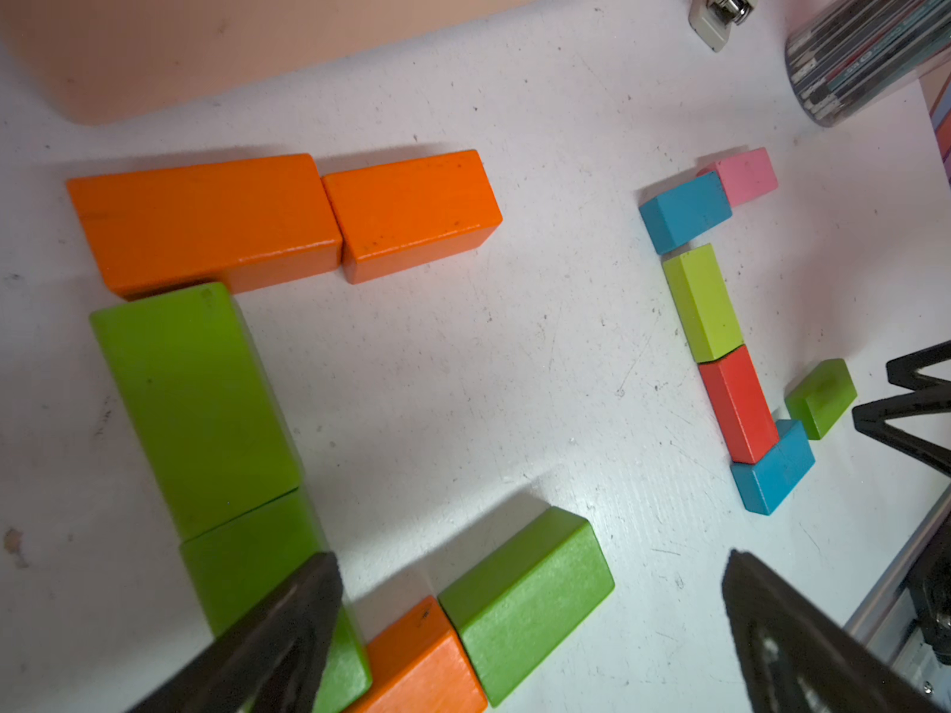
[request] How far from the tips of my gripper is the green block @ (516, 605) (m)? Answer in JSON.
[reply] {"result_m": 0.054}
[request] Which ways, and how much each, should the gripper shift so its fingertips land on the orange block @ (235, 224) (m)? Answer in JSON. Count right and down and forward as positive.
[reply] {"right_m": -0.084, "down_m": -0.067, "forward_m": 0.056}
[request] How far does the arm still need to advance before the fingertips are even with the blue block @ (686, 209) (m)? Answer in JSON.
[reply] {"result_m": 0.173}
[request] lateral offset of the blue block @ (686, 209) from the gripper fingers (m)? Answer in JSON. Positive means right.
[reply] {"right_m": 0.091}
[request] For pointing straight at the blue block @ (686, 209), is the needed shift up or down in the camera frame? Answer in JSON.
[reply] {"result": "up"}
